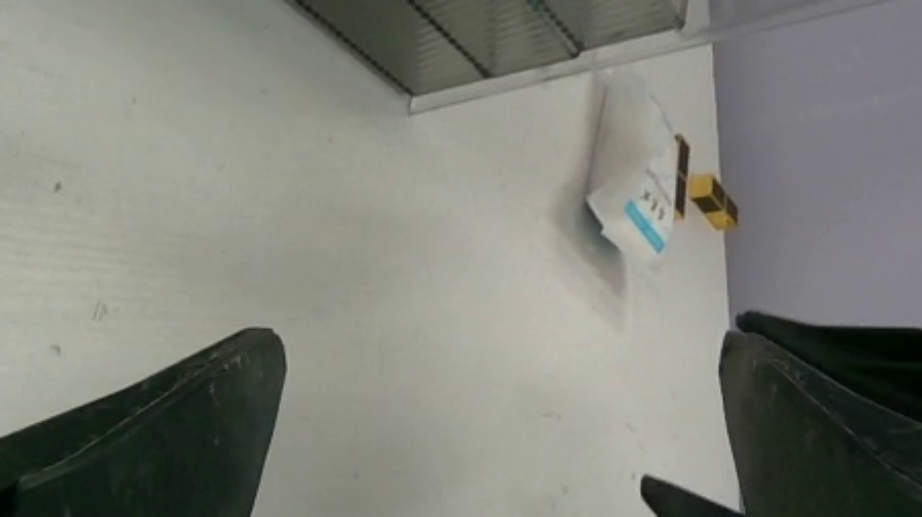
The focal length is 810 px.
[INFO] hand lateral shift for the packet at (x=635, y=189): right: 8 centimetres
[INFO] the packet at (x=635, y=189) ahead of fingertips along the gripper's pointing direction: 32 centimetres
